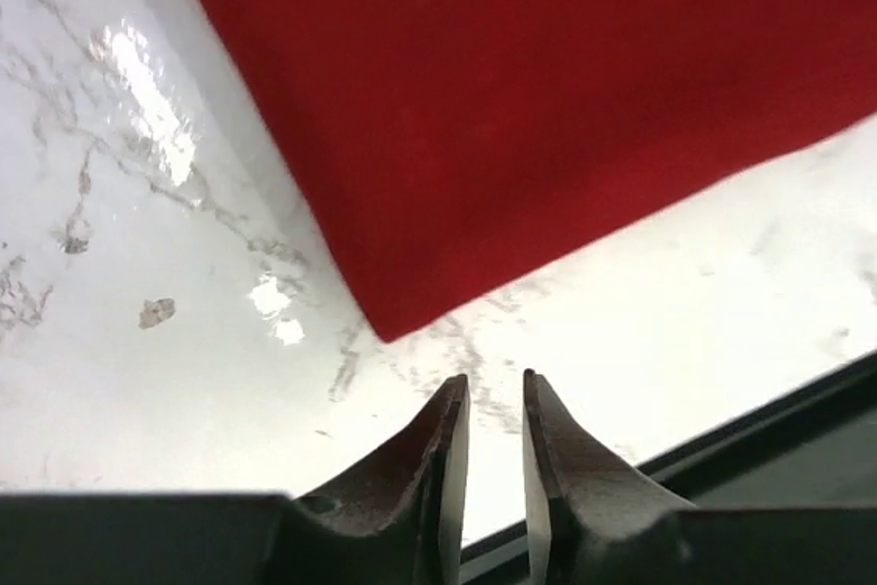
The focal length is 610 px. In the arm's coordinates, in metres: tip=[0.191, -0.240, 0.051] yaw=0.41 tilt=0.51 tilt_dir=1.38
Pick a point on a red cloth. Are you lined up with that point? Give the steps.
Red cloth: pixel (481, 102)
Where the gripper would land: (449, 312)
Error right in the picture ≈ 0.009 m
Error up in the picture ≈ 0.063 m
Picture right, in the arm's axes = (cos(yaw), sin(yaw)) = (cos(0.41), sin(0.41)) = (0.917, 0.399)
Picture up, in the arm's axes = (-sin(yaw), cos(yaw)) = (-0.399, 0.917)
Move = error right × picture right + error up × picture up = 0.009 × (0.917, 0.399) + 0.063 × (-0.399, 0.917) = (-0.017, 0.061) m
Target = tip + move = (0.191, -0.240) + (-0.017, 0.061) = (0.174, -0.179) m
Distance to move = √((-0.017)² + 0.061²) = 0.063 m
Lined up (within 0.02 m)? 0.063 ≥ 0.02, so no
